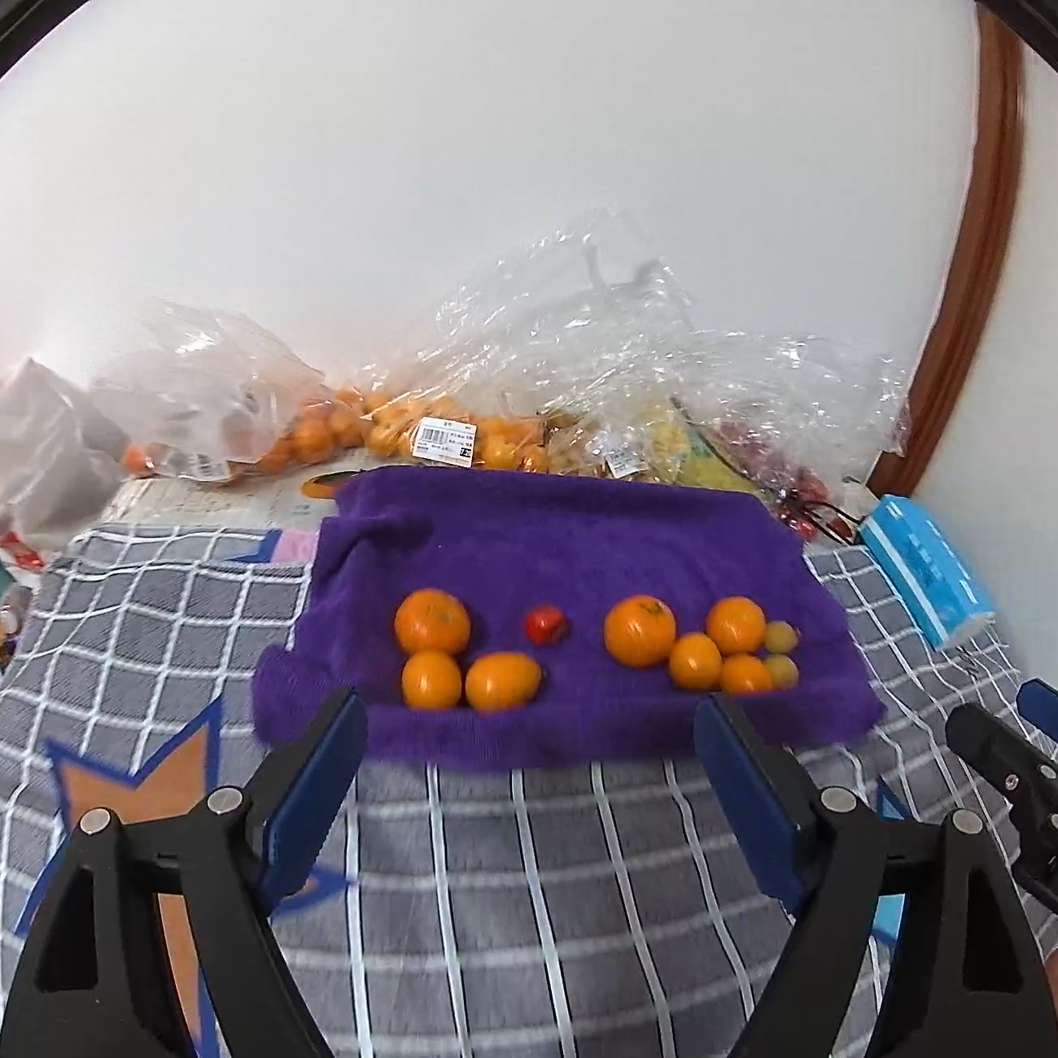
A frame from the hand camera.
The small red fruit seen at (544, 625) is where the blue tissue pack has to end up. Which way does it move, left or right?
left

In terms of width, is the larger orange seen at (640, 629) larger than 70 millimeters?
no

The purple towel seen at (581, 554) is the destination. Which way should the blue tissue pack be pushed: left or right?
left

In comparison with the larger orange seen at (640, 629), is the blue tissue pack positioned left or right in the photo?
right

